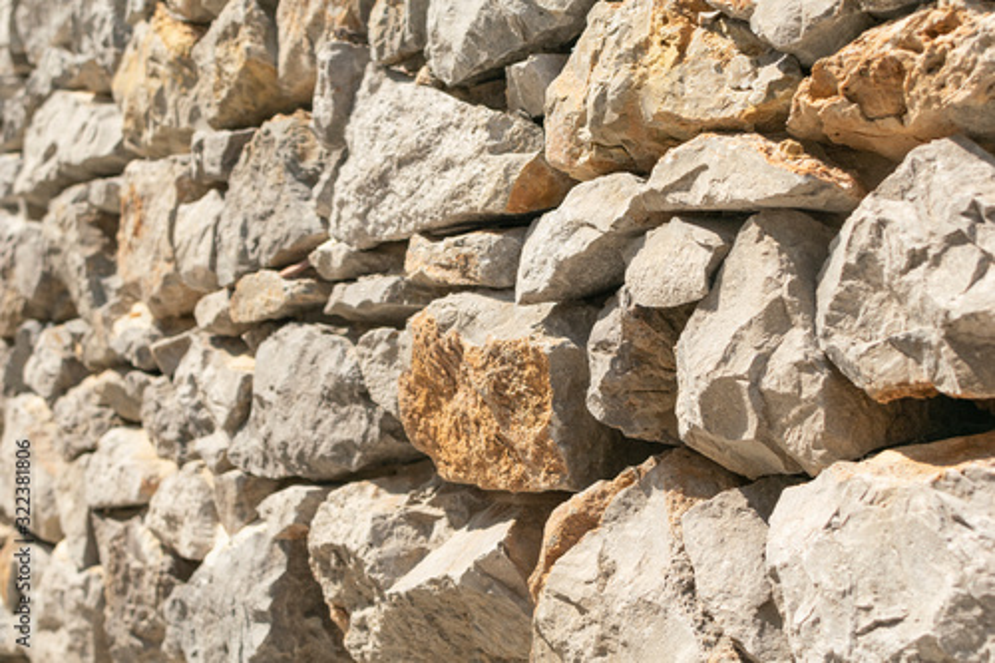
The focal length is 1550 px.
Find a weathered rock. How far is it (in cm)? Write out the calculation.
Pixel: (775, 363)
Edges: (743, 227), (804, 470)
Size in the image = √((804 − 743)² + (470 − 227)²) = 251 px
Real size ≈ 23.0 cm
Depth = focal length × real size / size in the image = 1550 × 23.0 / 251 = 142.0 cm
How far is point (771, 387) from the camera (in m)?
1.410
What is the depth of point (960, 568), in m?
1.284
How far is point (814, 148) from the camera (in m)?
1.436
